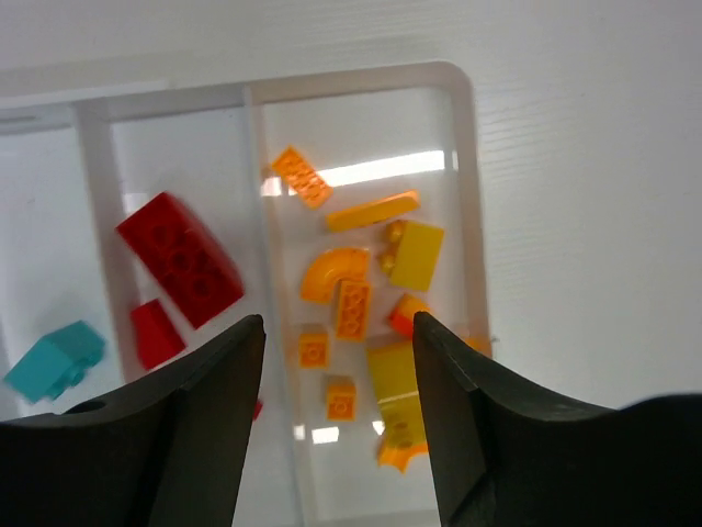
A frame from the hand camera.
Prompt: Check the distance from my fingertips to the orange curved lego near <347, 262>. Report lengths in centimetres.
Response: 8.4 centimetres

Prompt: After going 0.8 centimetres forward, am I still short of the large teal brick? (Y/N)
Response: Y

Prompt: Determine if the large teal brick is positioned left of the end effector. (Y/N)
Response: Y

